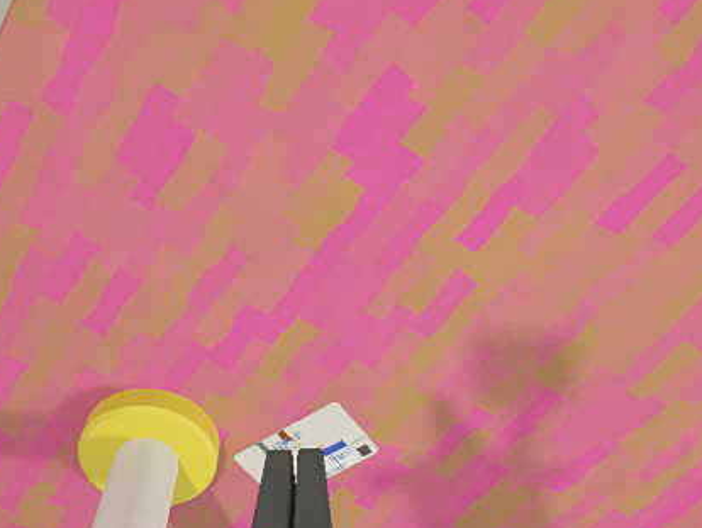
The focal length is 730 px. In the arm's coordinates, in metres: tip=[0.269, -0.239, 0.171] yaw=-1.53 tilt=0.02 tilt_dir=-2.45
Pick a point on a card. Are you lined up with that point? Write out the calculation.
Card: at (314, 433)
Going straight down, the gripper lands at: (306, 91)
Gap right in the image ≈ -0.008 m
Gap up in the image ≈ -0.230 m
Image right, in the arm's axes = (cos(yaw), sin(yaw)) = (cos(-1.53), sin(-1.53)) = (0.041, -0.999)
Image up, in the arm's axes = (-sin(yaw), cos(yaw)) = (0.999, 0.041)
Move = gap right · image right + gap up · image up = -0.008 · (0.041, -0.999) + (-0.230) · (0.999, 0.041) = (-0.230, -0.001) m
New position = tip + move = (0.269, -0.239) + (-0.230, -0.001) = (0.039, -0.240) m
Distance to move = √((-0.230)² + (-0.001)²) = 0.230 m
Lined up (within 0.02 m)? 0.230 ≥ 0.02, so no
